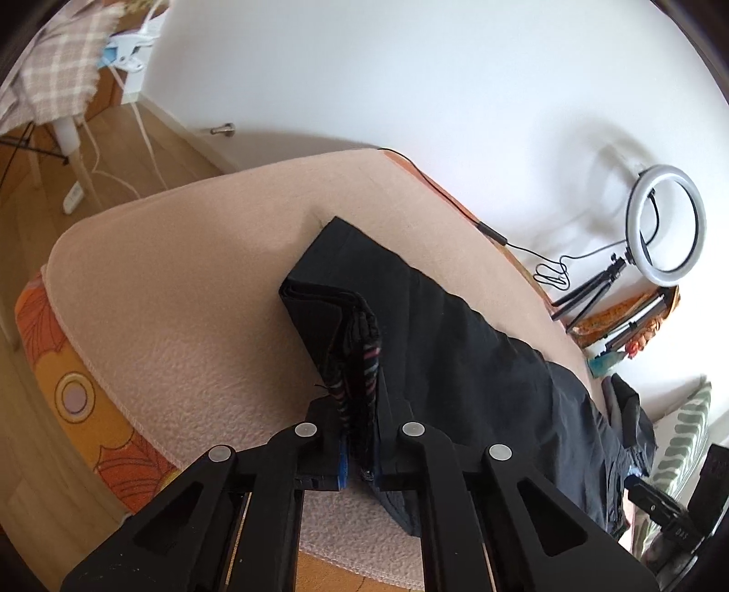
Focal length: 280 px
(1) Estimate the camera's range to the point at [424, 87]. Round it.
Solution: 44 cm
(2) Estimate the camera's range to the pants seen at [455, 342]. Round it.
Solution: 21 cm
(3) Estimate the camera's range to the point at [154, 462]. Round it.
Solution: 8 cm
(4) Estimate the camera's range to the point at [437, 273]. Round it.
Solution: 28 cm
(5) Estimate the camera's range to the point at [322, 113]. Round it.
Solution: 55 cm
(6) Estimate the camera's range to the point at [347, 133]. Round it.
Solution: 56 cm
